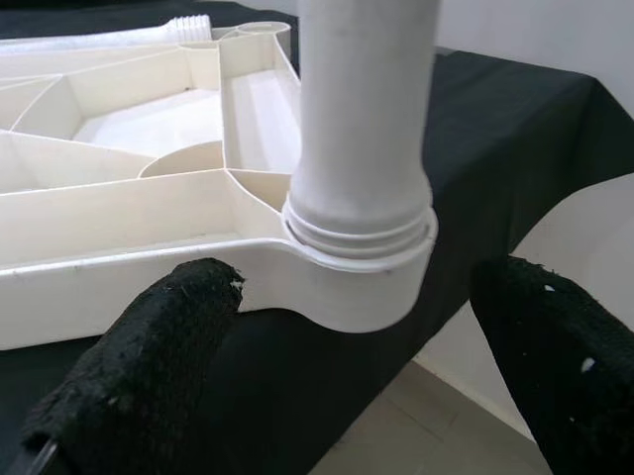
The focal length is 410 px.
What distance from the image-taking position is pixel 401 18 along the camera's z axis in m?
0.07

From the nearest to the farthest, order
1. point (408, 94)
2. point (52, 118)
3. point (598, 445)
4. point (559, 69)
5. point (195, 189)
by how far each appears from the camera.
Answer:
point (598, 445)
point (408, 94)
point (195, 189)
point (52, 118)
point (559, 69)

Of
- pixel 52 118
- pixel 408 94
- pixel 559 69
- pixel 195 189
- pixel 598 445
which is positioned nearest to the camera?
pixel 598 445

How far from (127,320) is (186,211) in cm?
7.6

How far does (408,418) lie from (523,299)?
86.0cm

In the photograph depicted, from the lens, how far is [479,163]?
24.5 centimetres

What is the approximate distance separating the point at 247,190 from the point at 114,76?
17.8 cm

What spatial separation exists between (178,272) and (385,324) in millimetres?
58

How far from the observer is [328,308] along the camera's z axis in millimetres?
113

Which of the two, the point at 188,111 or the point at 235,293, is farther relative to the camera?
the point at 188,111

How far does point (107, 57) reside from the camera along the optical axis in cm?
26.8

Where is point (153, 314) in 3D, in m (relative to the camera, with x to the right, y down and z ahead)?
(-0.028, 0.013, 0.068)

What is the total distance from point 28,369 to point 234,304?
0.07 m

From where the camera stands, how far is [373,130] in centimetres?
8.7

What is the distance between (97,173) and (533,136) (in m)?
0.30

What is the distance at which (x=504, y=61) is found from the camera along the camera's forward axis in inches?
16.31

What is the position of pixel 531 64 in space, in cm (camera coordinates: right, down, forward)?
(21.6, -17.7, 40.9)

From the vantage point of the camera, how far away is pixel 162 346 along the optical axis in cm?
6.5

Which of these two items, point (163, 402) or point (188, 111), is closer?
point (163, 402)

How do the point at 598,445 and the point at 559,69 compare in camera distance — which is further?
the point at 559,69

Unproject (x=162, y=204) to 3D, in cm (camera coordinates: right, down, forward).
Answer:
(-5.3, -1.1, 13.6)

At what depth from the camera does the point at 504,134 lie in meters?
0.28

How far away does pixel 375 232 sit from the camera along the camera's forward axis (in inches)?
3.79
